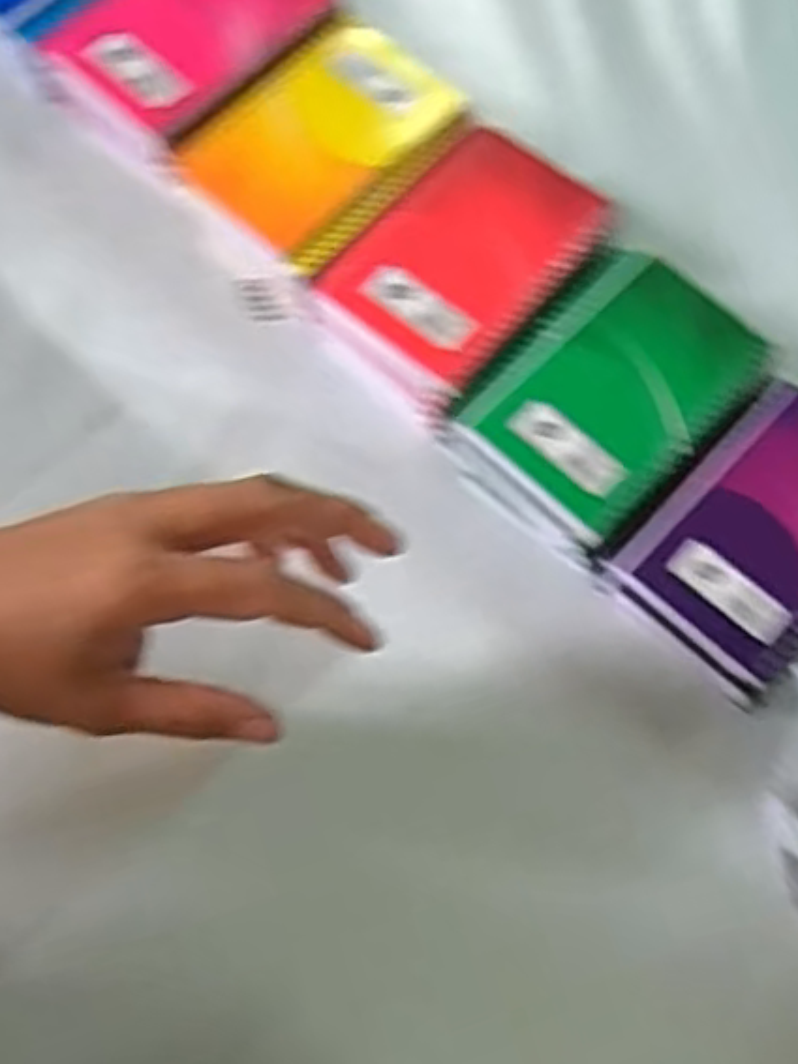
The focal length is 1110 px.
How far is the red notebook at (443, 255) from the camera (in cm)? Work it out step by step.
Opposite edges: (554, 167), (368, 356)
Real size ≈ 12.6 cm
Size in pixels = √((554 - 368)² + (356 - 167)²) = 265 px
Distance from the camera = focal length × real size / size in pixels = 1110 × 12.6 / 265 = 52.8 cm
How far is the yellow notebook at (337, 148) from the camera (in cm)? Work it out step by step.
Opposite edges: (234, 226), (409, 52)
Real size ≈ 12.4 cm
Size in pixels = √((409 - 234)² + (226 - 52)²) = 247 px
Distance from the camera = focal length × real size / size in pixels = 1110 × 12.4 / 247 = 55.7 cm
